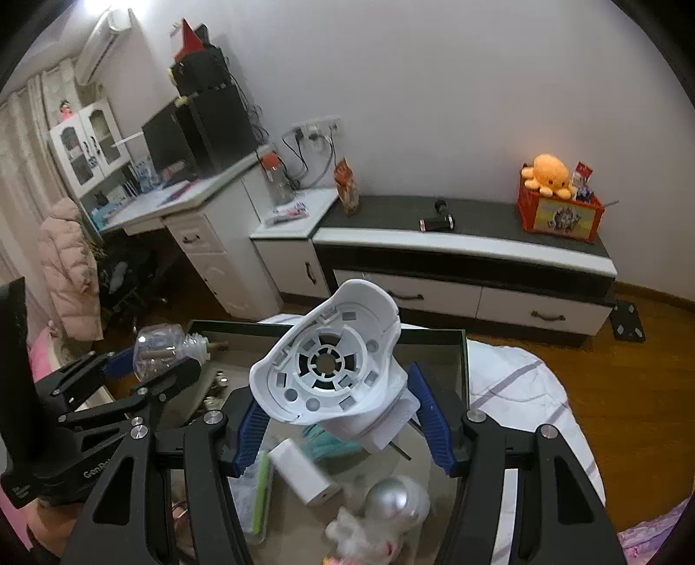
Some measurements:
[request] How far off is the bottle near (165, 352) from the spot at pixel (188, 317)?
[reply] approximately 63.6 inches
[request] What's the camera's distance to the spot at pixel (309, 498)?
[reply] approximately 5.6 inches
[request] ok so the silver ball near (395, 500) and the white charger near (304, 474), which one is further away from the camera in this shot
[reply] the white charger
[request] which one closer to camera, the bottle near (165, 352) or the white plastic fan-like housing near (330, 361)?
[reply] the white plastic fan-like housing
[request] Distance of the white plastic fan-like housing near (330, 361) relative to the silver ball near (395, 500)?
[reply] approximately 4.5 inches
